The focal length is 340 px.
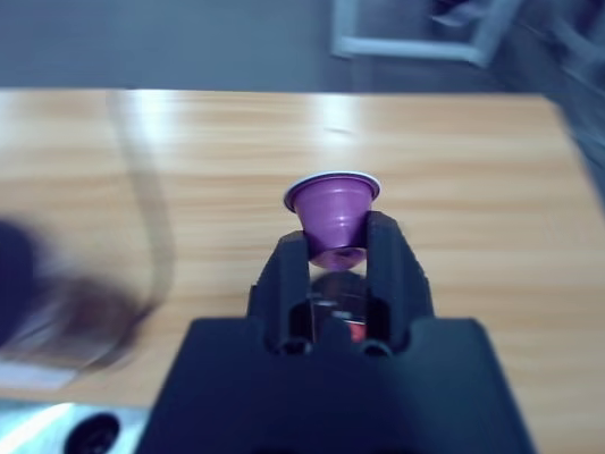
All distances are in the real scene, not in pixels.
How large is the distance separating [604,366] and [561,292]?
0.316ft

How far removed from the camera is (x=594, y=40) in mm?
1468

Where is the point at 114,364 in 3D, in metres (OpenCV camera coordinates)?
(-0.201, 0.148, 0.373)

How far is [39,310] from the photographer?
23.0cm

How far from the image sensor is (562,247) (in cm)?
43.2

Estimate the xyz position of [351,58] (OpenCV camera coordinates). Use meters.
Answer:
(0.248, -0.851, 1.722)

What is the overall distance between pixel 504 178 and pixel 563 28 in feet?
5.948

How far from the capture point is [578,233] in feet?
1.452

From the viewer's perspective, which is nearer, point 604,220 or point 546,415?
point 546,415

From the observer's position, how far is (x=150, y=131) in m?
0.520

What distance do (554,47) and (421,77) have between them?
2.612 feet

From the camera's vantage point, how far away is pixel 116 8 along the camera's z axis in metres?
1.873

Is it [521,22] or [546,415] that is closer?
[546,415]

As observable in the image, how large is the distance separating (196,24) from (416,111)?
1700 millimetres

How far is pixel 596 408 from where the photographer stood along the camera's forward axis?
0.341 meters

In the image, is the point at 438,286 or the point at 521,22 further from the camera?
the point at 521,22

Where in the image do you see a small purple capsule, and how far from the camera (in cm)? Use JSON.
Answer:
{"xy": [333, 211], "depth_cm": 12.0}

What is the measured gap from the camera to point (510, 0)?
1.404m
